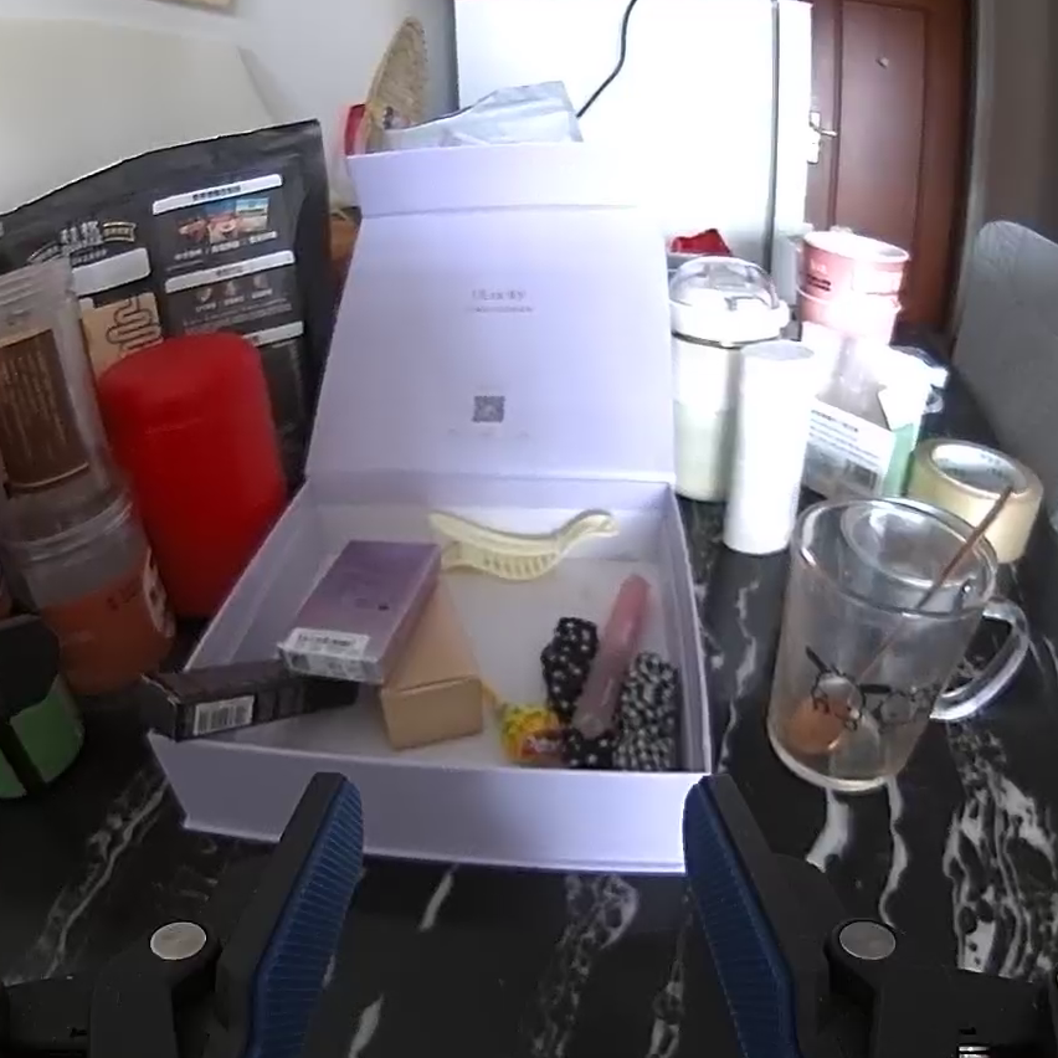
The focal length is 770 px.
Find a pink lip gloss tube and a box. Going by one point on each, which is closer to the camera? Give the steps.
Pink lip gloss tube: pixel (625, 622), depth ≈ 39.0 cm
Box: pixel (431, 702), depth ≈ 33.3 cm
Depths: 33.3 < 39.0
Closer to the camera: box
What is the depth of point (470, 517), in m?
0.46
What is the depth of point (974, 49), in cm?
245.8
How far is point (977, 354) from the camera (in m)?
0.78
